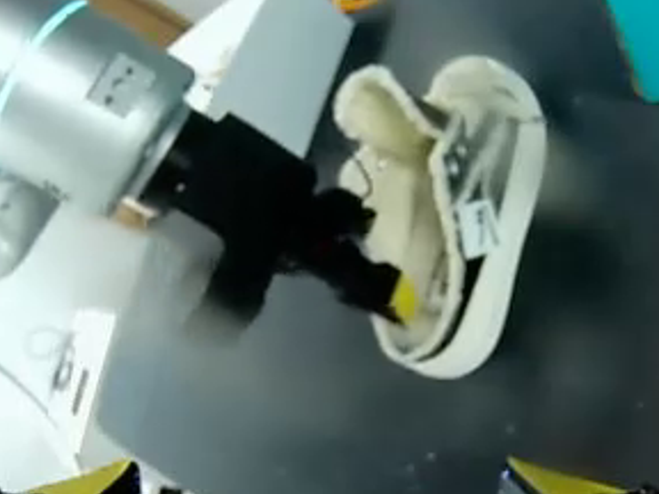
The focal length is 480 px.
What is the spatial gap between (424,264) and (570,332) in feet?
0.37

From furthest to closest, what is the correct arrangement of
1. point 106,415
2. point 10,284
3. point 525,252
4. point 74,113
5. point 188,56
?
point 10,284 → point 188,56 → point 106,415 → point 525,252 → point 74,113

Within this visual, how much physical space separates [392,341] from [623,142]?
0.22 m

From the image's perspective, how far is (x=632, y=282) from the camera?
25.7 cm

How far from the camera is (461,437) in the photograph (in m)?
0.29

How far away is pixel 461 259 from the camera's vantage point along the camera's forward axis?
0.941ft

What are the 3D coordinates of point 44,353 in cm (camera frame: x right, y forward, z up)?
(-94.2, 137.8, -32.9)

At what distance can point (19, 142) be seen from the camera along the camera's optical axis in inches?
7.58

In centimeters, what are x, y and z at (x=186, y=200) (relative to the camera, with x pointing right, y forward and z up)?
(-6.9, 22.9, 2.4)

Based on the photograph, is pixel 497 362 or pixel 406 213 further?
pixel 406 213

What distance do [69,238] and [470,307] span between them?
1.51 m

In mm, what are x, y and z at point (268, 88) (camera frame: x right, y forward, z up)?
(-70, 548, 188)

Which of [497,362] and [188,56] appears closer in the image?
[497,362]

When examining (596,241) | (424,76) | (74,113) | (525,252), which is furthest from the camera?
(424,76)

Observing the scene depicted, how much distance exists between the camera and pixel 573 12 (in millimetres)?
379

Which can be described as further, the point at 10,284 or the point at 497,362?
the point at 10,284

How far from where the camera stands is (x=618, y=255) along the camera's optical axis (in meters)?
0.27

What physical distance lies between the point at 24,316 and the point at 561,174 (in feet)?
5.13

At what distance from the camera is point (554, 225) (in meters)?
0.31

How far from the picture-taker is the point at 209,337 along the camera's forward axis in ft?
0.79

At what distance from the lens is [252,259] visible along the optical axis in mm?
236

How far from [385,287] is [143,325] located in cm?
54.7

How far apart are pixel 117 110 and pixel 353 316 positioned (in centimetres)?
27.1
